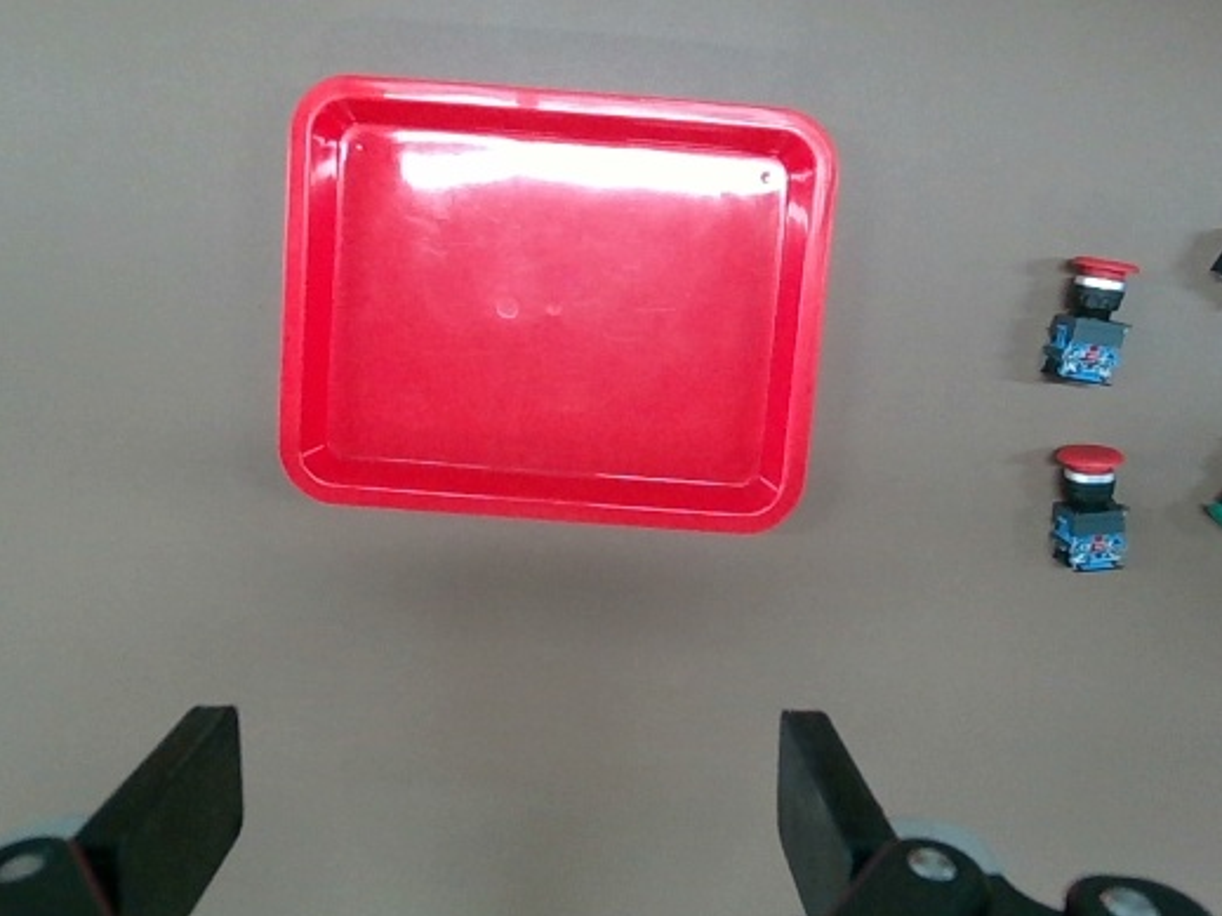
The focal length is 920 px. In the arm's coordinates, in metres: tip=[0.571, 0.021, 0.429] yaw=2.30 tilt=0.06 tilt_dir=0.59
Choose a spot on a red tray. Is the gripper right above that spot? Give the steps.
Red tray: pixel (554, 293)
Going straight down, the gripper lands at: (560, 379)
Error right in the picture ≈ -0.002 m
Error up in the picture ≈ 0.056 m
Picture right, in the arm's axes = (cos(yaw), sin(yaw)) = (cos(2.30), sin(2.30)) = (-0.666, 0.746)
Picture up, in the arm's axes = (-sin(yaw), cos(yaw)) = (-0.746, -0.666)
Move = error right * picture right + error up * picture up = -0.002 * (-0.666, 0.746) + 0.056 * (-0.746, -0.666) = (-0.040, -0.039) m
Target = tip + move = (0.571, 0.021) + (-0.040, -0.039) = (0.531, -0.018) m
Distance to move = sqrt((-0.040)^2 + (-0.039)^2) = 0.056 m
Lined up (within 0.02 m)? 0.056 >= 0.02, so no
